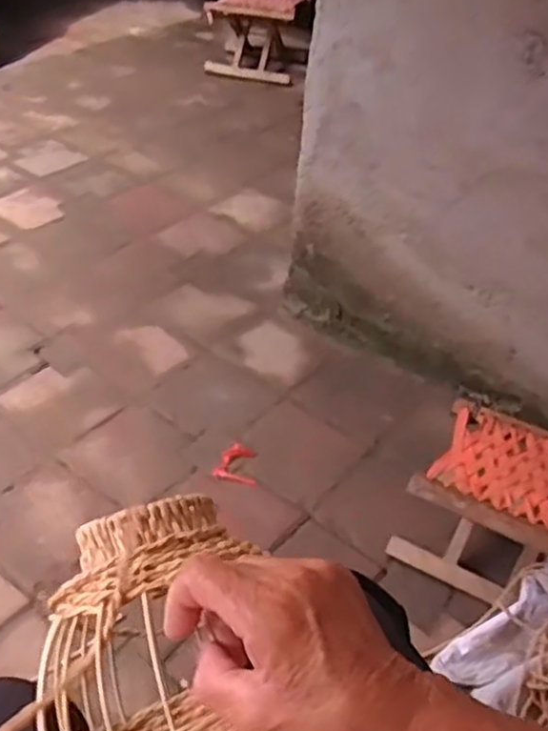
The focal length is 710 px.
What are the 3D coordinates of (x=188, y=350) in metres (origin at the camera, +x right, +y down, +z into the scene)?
(-0.179, -0.030, 1.482)

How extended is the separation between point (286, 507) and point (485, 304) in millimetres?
532

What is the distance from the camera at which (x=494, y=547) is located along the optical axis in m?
1.191

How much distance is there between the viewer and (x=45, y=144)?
2209 millimetres

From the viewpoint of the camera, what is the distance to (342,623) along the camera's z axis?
308 mm

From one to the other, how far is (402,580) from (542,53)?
2.619ft

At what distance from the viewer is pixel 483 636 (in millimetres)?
1009

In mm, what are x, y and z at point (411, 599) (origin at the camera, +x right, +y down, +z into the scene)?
(219, 372, 1115)

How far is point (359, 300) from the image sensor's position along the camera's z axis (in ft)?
4.896

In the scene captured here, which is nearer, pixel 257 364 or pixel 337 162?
pixel 337 162

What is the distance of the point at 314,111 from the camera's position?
131.7cm

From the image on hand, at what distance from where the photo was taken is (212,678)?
12.13 inches

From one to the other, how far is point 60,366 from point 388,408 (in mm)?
664

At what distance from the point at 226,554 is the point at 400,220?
108.2 cm

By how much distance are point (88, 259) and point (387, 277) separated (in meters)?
0.713

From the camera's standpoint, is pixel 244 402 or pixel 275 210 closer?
pixel 244 402

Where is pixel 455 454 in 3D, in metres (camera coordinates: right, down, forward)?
(0.277, 0.137, 1.098)

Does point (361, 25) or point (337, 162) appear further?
point (337, 162)

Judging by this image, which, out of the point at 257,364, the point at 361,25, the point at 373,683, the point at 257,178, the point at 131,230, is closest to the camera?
the point at 373,683

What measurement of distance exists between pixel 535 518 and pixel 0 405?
3.053 ft

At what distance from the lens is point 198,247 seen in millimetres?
1780

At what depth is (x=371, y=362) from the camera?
5.060 feet

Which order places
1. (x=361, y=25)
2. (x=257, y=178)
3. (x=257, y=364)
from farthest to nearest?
1. (x=257, y=178)
2. (x=257, y=364)
3. (x=361, y=25)
